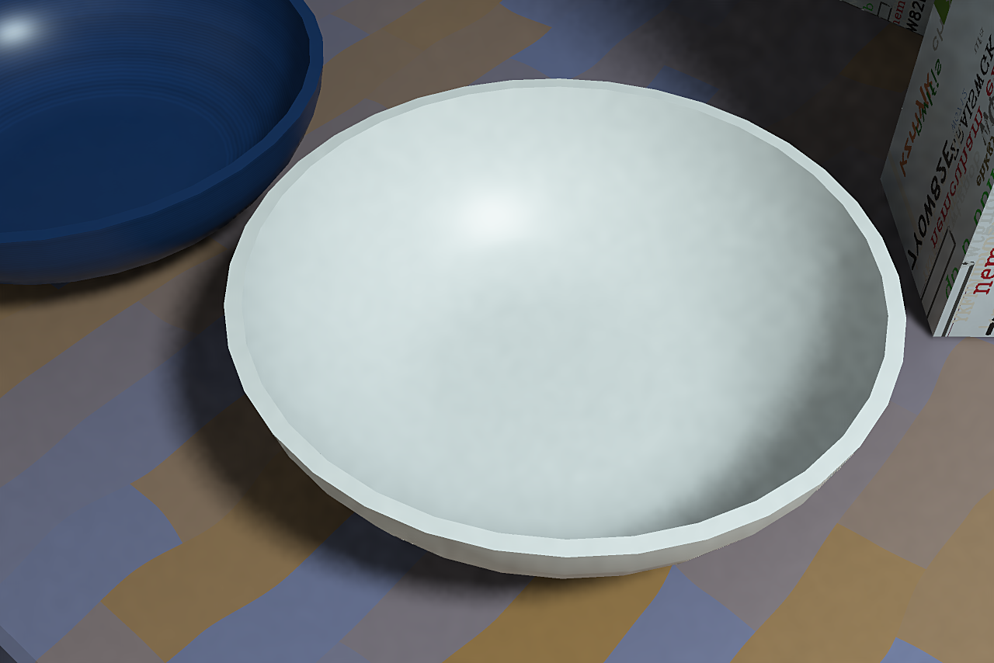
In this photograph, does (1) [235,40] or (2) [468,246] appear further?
(1) [235,40]

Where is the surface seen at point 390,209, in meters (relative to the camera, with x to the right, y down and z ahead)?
(-0.022, -0.026, 0.242)

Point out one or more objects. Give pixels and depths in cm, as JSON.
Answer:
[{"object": "bowl", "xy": [564, 324], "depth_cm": 24.0}]

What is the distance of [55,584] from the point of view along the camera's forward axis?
0.20 meters

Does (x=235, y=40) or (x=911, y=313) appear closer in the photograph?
(x=911, y=313)

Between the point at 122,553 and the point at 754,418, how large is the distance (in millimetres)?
118

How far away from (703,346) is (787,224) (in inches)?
1.16

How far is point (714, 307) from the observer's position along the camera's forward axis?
9.38 inches

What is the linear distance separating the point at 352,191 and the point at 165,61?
92 mm

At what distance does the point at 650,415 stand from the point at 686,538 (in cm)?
5.8

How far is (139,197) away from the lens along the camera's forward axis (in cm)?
26.8

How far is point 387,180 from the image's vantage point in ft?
0.79

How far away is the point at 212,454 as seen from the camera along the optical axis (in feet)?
0.73

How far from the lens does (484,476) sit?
0.699ft

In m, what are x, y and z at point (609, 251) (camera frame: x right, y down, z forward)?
(0.024, -0.017, 0.250)

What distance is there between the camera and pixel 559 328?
0.24 metres

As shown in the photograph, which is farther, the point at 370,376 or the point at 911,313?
the point at 911,313

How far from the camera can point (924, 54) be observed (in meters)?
0.25
